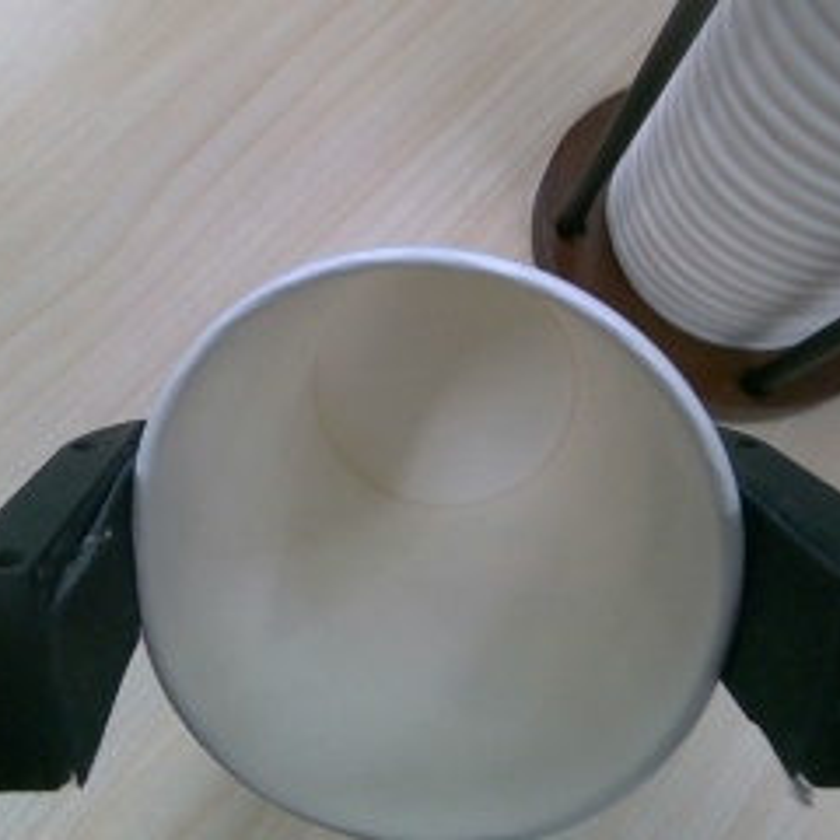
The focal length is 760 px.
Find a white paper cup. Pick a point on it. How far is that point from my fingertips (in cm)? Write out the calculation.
Where the fingertips would meet: pixel (397, 470), depth: about 11.4 cm
White paper cup: pixel (439, 526), depth: about 12.5 cm
Ahead = object depth - fingertip depth = 12.5 - 11.4 = 1.1 cm
Right of the fingertips: about 0.8 cm
Down from the fingertips: about 1.0 cm
Distance = sqrt(ahead^2 + right^2 + down^2) = sqrt(1.1^2 + 0.8^2 + 1.0^2) = 1.7 cm
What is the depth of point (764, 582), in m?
0.07
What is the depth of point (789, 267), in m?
0.16
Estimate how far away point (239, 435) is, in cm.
9.9
